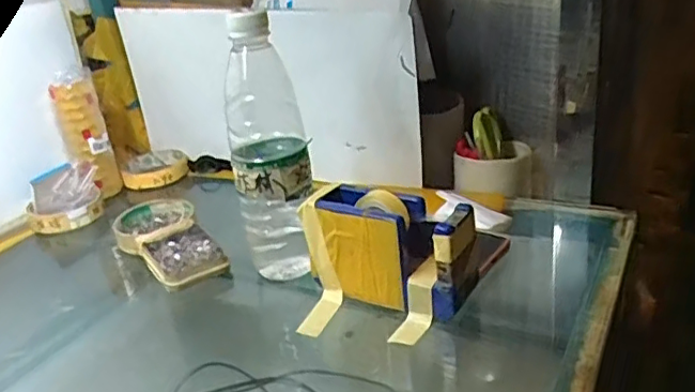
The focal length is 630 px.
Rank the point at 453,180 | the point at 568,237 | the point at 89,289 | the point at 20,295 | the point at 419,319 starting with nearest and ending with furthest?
1. the point at 419,319
2. the point at 568,237
3. the point at 453,180
4. the point at 20,295
5. the point at 89,289

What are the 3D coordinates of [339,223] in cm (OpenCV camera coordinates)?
(-0.6, 2.1, 49.4)

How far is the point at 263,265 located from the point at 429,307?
0.169 metres

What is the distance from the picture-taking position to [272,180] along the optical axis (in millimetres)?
522

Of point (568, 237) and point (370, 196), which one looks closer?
point (370, 196)

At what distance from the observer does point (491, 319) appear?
73.0 centimetres

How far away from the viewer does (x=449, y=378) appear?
49.6 cm

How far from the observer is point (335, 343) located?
0.770 m

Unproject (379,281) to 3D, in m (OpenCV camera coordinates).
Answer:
(0.025, 0.067, 0.498)

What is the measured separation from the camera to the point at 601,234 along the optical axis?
594 millimetres

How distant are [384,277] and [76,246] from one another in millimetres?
427

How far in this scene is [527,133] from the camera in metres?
0.722

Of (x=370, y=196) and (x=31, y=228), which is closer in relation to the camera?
(x=370, y=196)

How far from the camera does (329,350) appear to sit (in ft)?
2.535

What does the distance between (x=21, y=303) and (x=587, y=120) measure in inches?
28.18

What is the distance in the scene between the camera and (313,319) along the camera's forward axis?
1.644ft

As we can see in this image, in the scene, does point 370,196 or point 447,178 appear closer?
point 370,196

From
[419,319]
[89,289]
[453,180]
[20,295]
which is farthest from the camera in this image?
[89,289]

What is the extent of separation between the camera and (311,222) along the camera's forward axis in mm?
510

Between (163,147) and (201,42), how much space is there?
18.5 cm

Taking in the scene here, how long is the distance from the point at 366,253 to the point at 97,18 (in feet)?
1.826

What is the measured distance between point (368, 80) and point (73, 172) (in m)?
0.391

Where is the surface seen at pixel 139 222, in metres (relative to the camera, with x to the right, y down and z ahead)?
(-0.231, 0.029, 0.701)
